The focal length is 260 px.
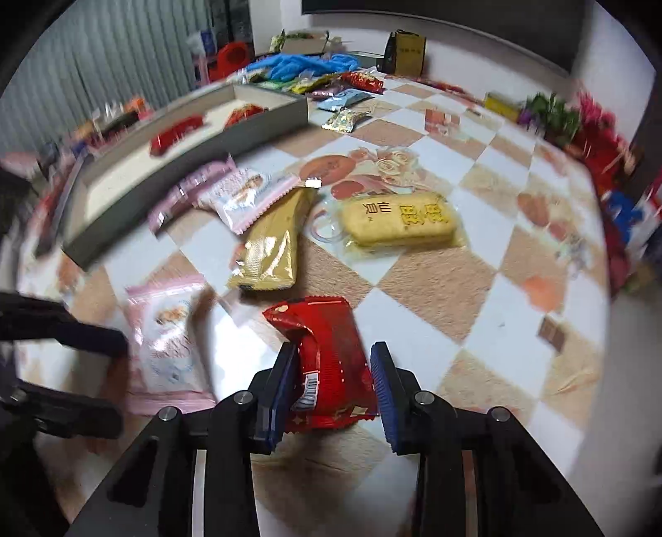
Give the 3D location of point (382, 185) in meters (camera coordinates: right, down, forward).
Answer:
(0.041, -0.067, 0.196)

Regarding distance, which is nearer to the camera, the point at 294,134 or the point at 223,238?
the point at 223,238

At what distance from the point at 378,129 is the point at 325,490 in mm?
312

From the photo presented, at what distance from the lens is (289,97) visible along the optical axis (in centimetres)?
25.0

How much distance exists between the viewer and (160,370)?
0.105 metres

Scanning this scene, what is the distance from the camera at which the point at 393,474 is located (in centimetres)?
8.9

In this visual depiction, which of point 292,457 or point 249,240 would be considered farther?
point 249,240

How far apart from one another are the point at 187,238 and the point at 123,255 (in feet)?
0.229

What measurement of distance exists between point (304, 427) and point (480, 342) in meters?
0.105

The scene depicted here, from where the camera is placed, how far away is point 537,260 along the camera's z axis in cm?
15.4

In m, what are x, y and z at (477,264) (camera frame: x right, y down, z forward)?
(0.098, -0.004, 0.154)

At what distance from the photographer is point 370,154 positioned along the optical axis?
22.2 centimetres

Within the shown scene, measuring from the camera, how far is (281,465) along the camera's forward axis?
0.307ft

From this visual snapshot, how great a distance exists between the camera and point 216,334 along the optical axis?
131 millimetres

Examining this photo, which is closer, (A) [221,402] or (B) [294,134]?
(A) [221,402]

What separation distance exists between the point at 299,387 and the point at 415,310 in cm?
7.6

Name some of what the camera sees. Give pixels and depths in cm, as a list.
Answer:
- red snack packet (328,352): 10.3 cm
- tray (165,171): 18.3 cm

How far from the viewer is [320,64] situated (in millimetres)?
364
